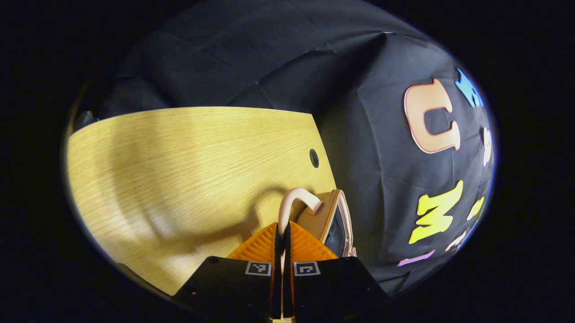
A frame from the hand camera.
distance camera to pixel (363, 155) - 445mm
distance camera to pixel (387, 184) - 420mm
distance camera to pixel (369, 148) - 427mm
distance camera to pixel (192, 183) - 110mm
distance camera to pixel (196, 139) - 124mm
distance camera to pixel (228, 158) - 154mm
